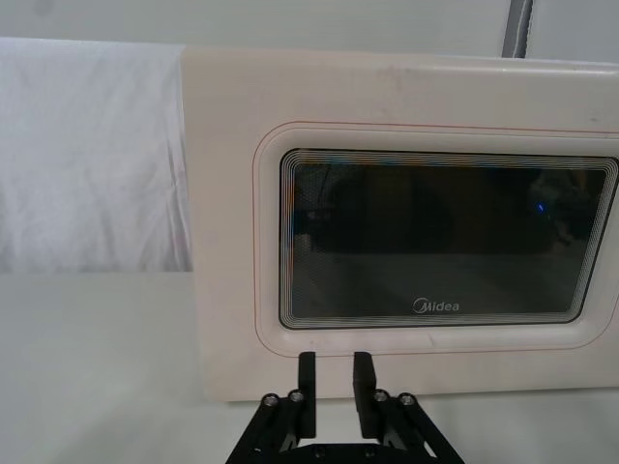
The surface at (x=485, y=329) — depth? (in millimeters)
Estimated at 285mm.
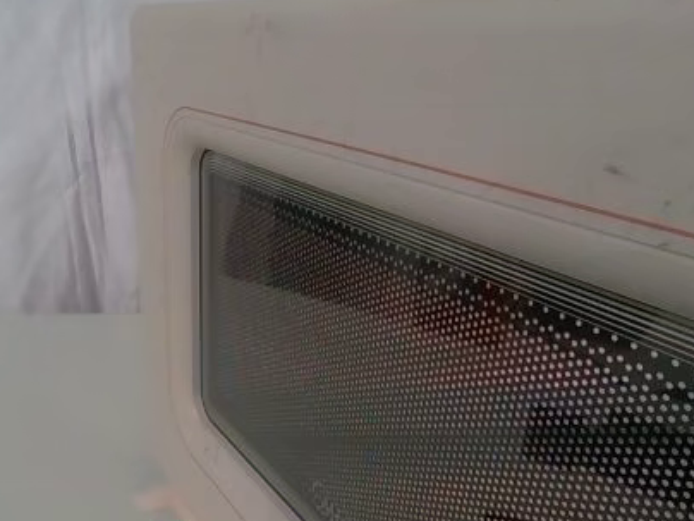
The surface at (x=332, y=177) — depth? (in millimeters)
Estimated at 199mm.
